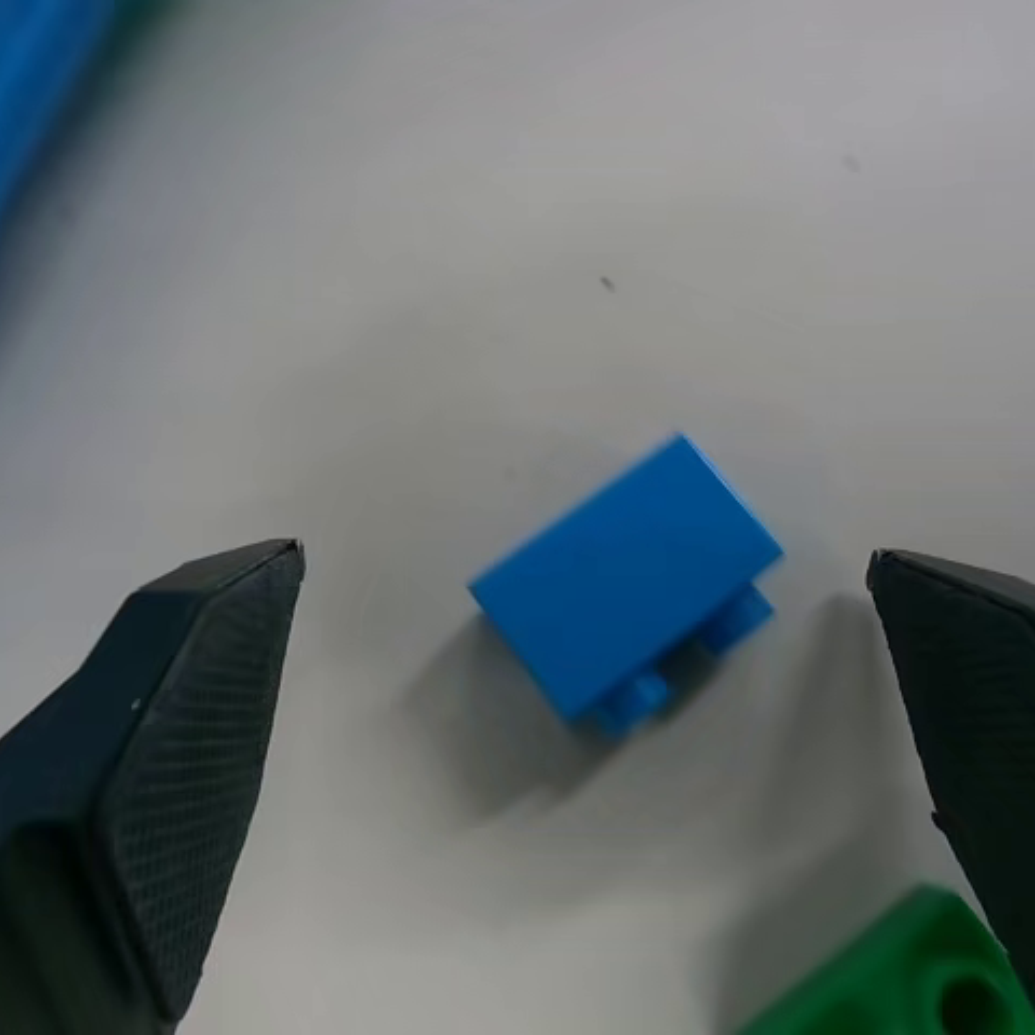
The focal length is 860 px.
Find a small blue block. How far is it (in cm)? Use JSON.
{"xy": [626, 578], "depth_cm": 9.4}
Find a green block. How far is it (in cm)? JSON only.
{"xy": [895, 973], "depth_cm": 8.7}
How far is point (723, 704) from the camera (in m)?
0.103
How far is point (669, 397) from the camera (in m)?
0.112
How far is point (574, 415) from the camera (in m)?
0.113
